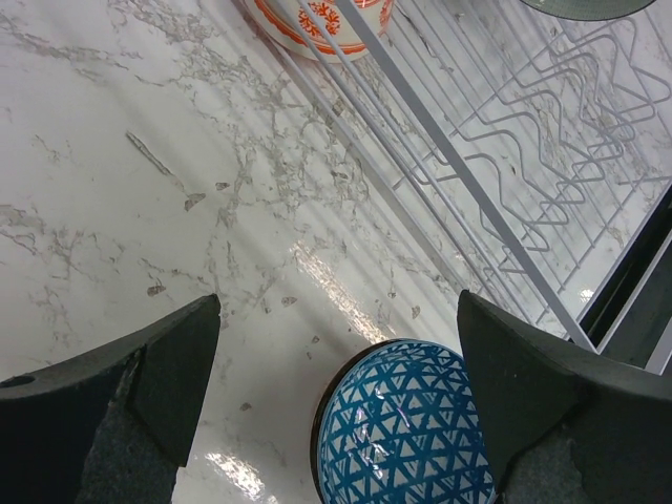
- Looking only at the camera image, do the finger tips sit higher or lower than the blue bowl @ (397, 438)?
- Higher
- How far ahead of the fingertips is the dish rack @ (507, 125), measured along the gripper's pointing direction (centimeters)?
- 25.9 centimeters
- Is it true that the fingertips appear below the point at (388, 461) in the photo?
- No
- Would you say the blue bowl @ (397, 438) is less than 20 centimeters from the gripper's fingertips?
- Yes
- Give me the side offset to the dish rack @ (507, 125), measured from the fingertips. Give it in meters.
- Right 0.159 meters
